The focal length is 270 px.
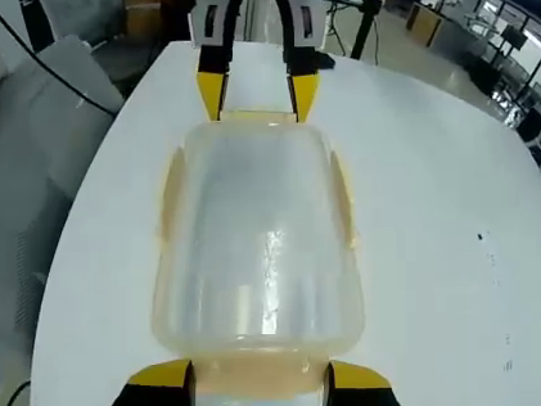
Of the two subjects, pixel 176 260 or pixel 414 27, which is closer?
pixel 176 260

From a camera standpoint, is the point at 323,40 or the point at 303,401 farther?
the point at 303,401

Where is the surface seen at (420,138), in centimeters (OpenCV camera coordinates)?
(28.6, -12.9, 44.9)

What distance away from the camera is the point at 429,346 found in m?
0.236

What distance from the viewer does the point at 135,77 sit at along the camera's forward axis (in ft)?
3.013

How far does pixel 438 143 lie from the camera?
0.456 m

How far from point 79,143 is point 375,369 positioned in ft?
1.574

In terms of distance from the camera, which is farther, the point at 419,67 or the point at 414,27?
the point at 414,27

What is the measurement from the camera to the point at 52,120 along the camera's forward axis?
0.271 meters

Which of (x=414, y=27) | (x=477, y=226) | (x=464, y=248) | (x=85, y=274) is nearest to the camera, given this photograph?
(x=85, y=274)

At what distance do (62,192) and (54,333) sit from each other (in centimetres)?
19.5

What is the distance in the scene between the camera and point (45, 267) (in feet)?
0.816

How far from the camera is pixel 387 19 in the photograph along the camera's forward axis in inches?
157.88

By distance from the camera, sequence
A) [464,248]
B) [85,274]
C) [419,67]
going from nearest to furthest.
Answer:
[85,274] < [464,248] < [419,67]

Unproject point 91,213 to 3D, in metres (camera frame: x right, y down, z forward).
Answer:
(-0.212, 0.008, 0.272)

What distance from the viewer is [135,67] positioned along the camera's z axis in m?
0.917

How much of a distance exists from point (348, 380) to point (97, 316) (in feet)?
0.796

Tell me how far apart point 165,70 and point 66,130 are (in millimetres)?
246

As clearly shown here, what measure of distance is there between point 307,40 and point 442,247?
30.7cm

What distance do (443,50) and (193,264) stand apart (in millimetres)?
5130

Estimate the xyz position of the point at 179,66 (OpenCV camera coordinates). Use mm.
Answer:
(-179, -282, 477)

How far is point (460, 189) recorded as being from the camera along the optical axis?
1.283 feet

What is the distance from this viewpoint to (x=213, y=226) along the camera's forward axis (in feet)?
0.651
